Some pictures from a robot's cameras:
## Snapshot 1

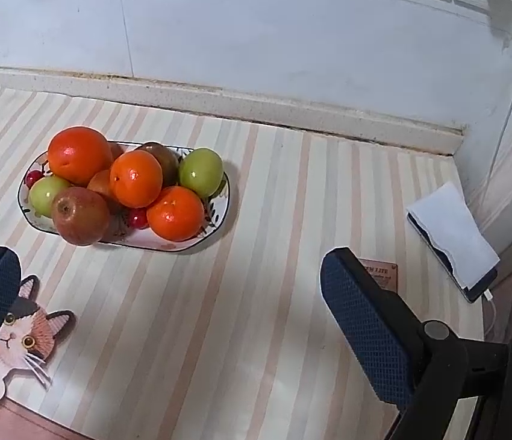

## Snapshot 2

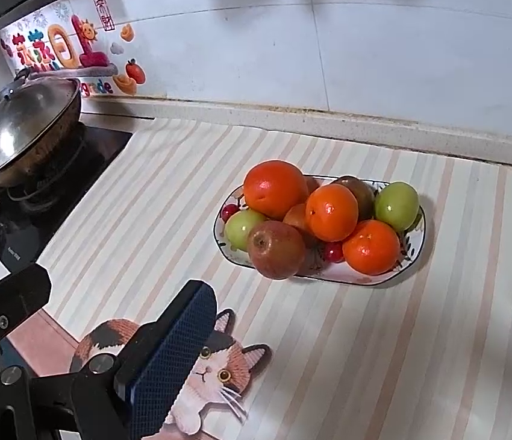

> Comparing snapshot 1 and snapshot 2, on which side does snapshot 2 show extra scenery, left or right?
left
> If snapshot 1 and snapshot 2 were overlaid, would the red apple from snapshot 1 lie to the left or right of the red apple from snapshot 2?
left
